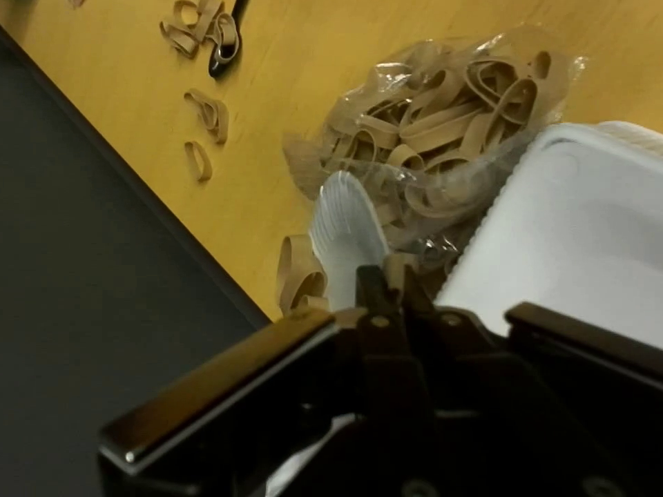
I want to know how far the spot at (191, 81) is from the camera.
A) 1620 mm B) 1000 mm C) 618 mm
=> C) 618 mm
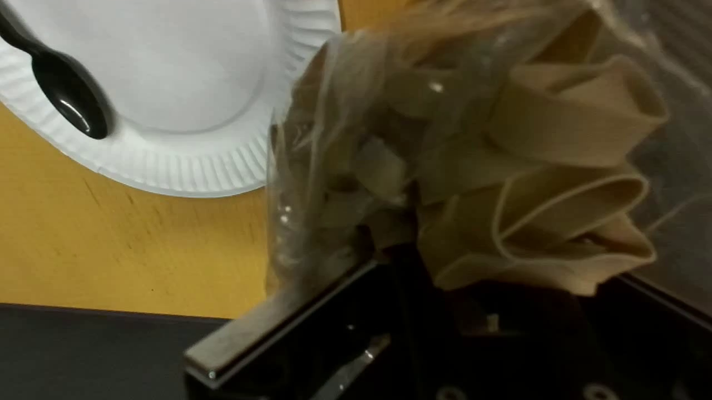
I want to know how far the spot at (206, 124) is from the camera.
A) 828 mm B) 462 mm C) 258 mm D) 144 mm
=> C) 258 mm
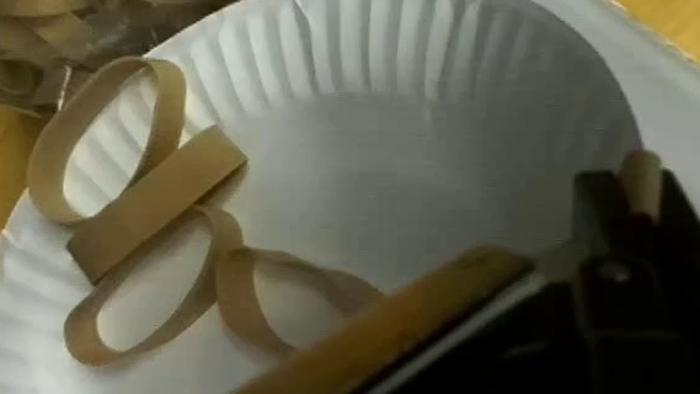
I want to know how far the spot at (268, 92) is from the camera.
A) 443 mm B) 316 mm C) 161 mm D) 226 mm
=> D) 226 mm
